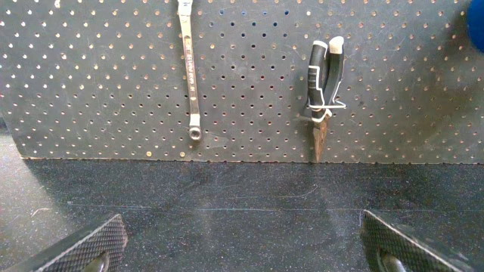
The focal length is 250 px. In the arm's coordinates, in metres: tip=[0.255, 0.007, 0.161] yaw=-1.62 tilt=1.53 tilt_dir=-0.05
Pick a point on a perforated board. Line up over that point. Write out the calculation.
Perforated board: at (94, 98)
Going straight down, the gripper lands: below the picture
Error right in the picture ~ -0.215 m
Error up in the picture ~ 0.246 m
Picture right, in the arm's axes = (cos(yaw), sin(yaw)) = (cos(-1.62), sin(-1.62)) = (-0.049, -0.999)
Picture up, in the arm's axes = (-sin(yaw), cos(yaw)) = (0.999, -0.049)
Move = error right * picture right + error up * picture up = -0.215 * (-0.049, -0.999) + 0.246 * (0.999, -0.049) = (0.256, 0.203) m
New position = tip + move = (0.255, 0.007) + (0.256, 0.203) = (0.511, 0.210) m
Length of the move = sqrt(0.256**2 + 0.203**2) = 0.327 m
Already lined up (within 0.02 m)? 0.327 >= 0.02, so no
